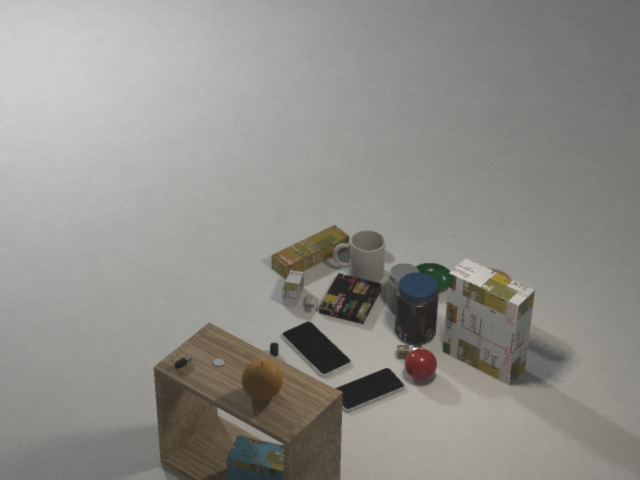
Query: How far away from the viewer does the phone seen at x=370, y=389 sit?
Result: 311 cm.
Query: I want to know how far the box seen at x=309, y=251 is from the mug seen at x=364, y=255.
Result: 14 cm.
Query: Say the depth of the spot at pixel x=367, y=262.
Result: 335 cm.
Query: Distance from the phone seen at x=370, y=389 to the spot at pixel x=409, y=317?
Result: 18 cm.
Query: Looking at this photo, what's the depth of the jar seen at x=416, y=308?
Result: 317 cm.
